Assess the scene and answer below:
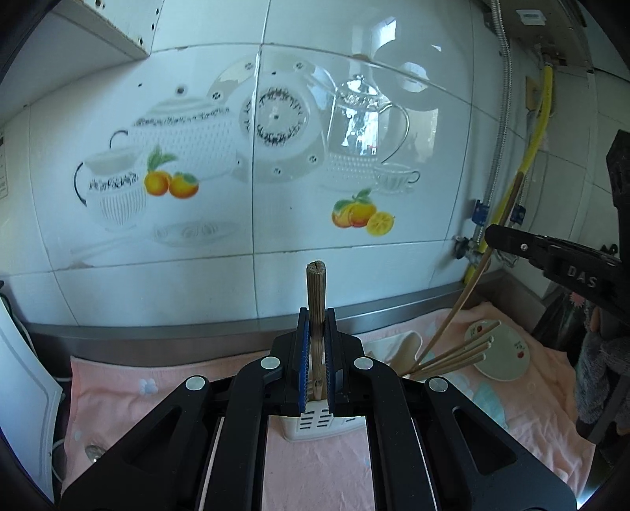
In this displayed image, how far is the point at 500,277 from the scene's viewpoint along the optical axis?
20.63 inches

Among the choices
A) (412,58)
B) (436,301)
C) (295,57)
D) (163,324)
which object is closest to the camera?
(295,57)

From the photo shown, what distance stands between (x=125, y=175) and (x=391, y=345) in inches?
15.54

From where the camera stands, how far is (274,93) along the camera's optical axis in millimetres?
211

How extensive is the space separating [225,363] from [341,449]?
0.705ft

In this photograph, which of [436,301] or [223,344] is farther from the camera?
[436,301]

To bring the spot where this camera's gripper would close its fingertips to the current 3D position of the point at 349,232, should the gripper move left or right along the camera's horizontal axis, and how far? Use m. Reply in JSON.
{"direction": "right", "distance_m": 0.043}

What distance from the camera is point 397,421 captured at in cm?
5.2

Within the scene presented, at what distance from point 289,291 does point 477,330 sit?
45.7cm

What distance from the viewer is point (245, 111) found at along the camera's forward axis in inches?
8.34

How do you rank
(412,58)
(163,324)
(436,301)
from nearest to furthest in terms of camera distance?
1. (412,58)
2. (163,324)
3. (436,301)

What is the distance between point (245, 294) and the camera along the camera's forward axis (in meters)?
0.320

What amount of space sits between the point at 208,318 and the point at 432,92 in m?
0.456

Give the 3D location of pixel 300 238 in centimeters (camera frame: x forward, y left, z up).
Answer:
(30.6, 2.1, 2.0)

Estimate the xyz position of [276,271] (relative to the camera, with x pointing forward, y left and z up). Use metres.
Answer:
(0.318, 0.054, -0.023)

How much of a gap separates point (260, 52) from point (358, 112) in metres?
0.134

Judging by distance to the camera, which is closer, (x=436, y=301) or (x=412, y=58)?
(x=412, y=58)

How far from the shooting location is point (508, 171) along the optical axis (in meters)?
0.380

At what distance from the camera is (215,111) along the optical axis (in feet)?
0.661

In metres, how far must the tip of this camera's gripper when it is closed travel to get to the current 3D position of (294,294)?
0.220

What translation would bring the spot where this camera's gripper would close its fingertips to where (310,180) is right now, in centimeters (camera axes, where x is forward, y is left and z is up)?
(14.3, 0.8, 12.1)

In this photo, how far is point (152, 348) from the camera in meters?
0.282

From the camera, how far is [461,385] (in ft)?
1.186

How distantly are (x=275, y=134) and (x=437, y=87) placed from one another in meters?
0.246

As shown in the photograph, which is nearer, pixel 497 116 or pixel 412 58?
pixel 412 58

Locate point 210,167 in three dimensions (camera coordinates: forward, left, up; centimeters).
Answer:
(22.8, 11.4, 9.3)

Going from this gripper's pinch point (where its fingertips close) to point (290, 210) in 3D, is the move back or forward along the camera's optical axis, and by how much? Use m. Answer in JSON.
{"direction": "forward", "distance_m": 0.153}
